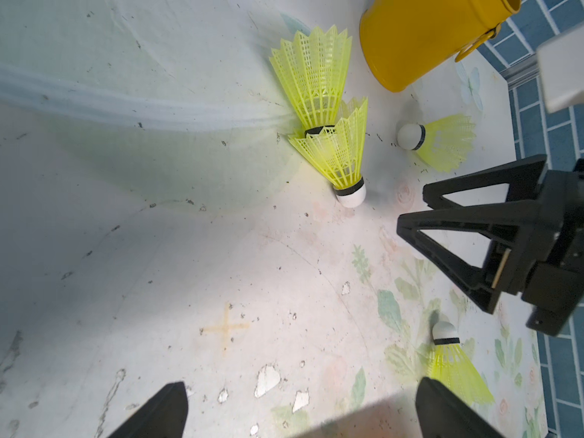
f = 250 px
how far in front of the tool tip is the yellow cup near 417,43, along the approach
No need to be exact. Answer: 24 centimeters
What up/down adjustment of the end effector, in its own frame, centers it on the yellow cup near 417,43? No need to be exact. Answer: 14 centimeters up
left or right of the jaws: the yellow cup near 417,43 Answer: right
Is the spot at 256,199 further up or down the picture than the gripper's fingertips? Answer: up
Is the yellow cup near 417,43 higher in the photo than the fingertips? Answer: yes
